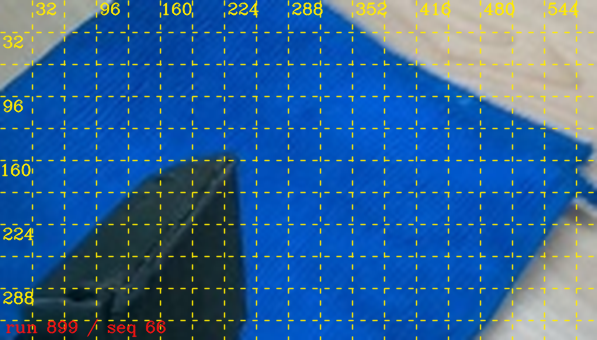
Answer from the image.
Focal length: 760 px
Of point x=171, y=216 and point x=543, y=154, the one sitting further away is point x=543, y=154.
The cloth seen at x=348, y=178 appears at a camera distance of 20.6 cm.
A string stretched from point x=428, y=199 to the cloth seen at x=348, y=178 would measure 2.3 cm.
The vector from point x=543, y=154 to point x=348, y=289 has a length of 6.4 cm.
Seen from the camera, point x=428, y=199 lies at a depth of 19.7 cm.
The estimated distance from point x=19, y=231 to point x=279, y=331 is 7.8 cm.
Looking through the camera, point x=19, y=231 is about 21.6 cm away.
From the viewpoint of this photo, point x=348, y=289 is 18.7 cm away.
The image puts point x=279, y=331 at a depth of 18.6 cm.
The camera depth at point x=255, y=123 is 22.2 cm.
